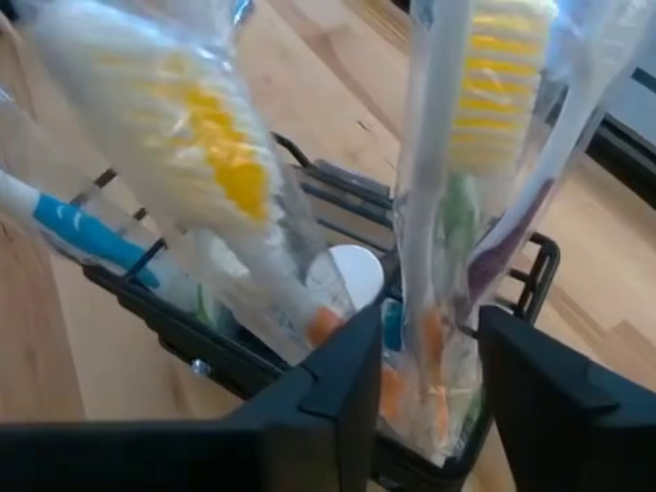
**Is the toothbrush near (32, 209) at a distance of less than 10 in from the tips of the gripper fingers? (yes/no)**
yes

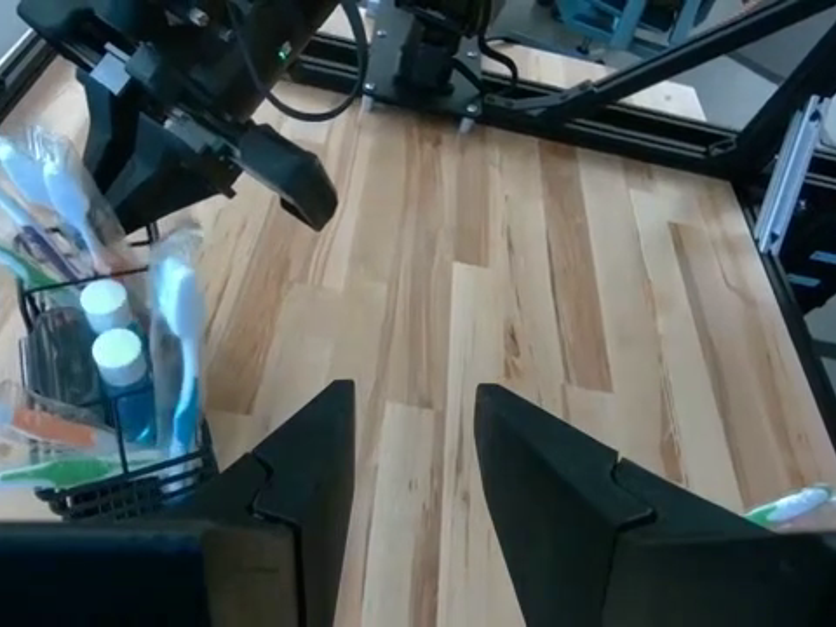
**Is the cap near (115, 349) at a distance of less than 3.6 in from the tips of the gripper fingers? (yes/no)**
no

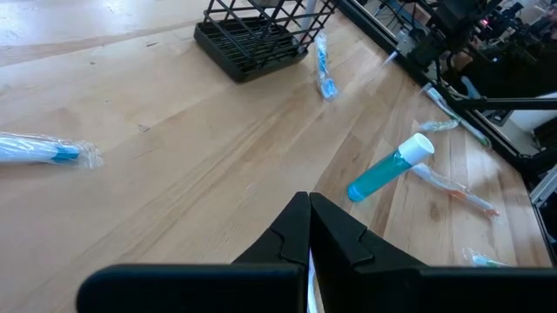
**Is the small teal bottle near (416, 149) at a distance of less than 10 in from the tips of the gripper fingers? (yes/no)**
yes

